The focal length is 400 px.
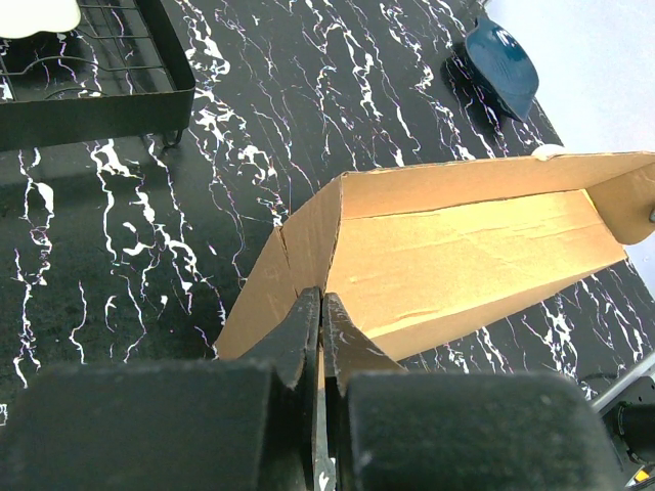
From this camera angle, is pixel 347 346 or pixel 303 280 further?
pixel 303 280

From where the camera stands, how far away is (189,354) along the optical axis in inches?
12.24

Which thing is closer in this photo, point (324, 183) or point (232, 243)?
point (232, 243)

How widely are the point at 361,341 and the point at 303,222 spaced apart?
0.072 meters

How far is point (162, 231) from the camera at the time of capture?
33.8cm

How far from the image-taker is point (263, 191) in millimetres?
396

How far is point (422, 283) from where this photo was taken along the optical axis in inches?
7.84

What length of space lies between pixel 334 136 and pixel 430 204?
0.911 feet

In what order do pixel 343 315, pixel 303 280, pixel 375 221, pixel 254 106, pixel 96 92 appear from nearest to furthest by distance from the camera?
pixel 343 315, pixel 303 280, pixel 375 221, pixel 96 92, pixel 254 106

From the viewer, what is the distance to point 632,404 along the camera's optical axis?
484 millimetres

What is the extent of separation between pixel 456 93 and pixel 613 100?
0.300m

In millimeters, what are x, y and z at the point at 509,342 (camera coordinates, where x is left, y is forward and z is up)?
(-210, 462, -108)

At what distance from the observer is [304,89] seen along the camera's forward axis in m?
0.474

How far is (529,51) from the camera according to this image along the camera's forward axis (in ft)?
2.542

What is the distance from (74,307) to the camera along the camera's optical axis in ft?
0.950

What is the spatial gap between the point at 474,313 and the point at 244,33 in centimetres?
42.0

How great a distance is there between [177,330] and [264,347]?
0.253 metres

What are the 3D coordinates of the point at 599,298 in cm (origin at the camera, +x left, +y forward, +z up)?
(-39.1, 57.1, -7.1)

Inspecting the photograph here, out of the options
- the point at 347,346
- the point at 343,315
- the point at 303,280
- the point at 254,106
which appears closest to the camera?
the point at 347,346

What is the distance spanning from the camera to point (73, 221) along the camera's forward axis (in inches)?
12.24

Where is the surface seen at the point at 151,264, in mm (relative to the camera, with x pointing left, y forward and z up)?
(145, 325, -12)

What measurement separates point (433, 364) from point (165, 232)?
287mm

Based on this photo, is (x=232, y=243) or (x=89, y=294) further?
(x=232, y=243)
